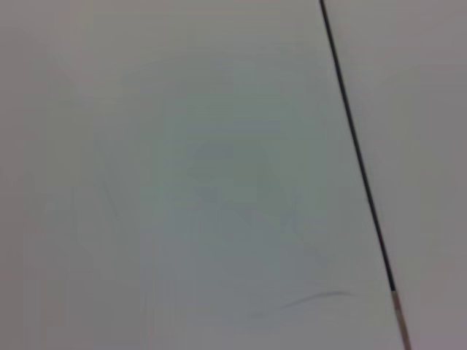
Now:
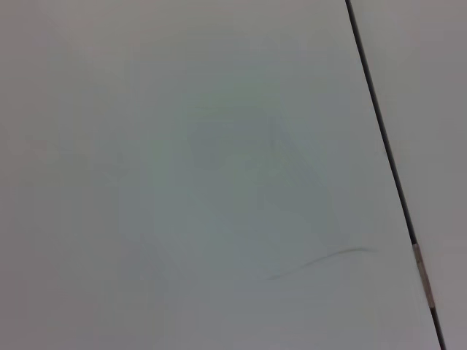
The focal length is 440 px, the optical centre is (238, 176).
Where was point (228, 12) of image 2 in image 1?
[222, 58]
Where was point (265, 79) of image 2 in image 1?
[255, 123]
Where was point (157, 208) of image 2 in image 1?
[144, 243]
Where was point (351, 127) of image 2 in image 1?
[335, 173]
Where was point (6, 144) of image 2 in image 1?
[1, 173]
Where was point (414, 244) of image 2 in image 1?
[393, 291]
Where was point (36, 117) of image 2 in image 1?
[32, 148]
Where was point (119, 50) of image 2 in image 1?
[115, 89]
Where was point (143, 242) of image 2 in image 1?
[128, 276]
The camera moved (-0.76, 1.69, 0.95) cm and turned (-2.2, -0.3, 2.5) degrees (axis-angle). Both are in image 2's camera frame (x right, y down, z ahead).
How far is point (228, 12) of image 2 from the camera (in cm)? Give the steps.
In image 1: (222, 58)
Lens distortion: small
Without the rotation = (222, 58) rotated by (2.2, 0.3, -2.5) degrees = (219, 40)
Shift in y = 40 - 12 = 28 px
Pixels from centre = 40 - 176 = -136 px
Depth = (focal length * move down - pixels from centre * move ahead) / shift = (440 * 1.69 - (-136) * 0.95) / 28 = (743.6 - (-129.2)) / 28 = 872.8 / 28 = 31.2 cm
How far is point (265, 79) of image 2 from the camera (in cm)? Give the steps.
In image 1: (255, 123)
Lens distortion: small
Without the rotation = (255, 123) rotated by (2.2, 0.3, -2.5) degrees = (255, 105)
Shift in y = 105 - 79 = 26 px
Pixels from centre = 105 - 176 = -71 px
Depth = (focal length * move down - pixels from centre * move ahead) / shift = (440 * 1.69 - (-71) * 0.95) / 26 = (743.6 - (-67.45)) / 26 = 811.05 / 26 = 31.2 cm
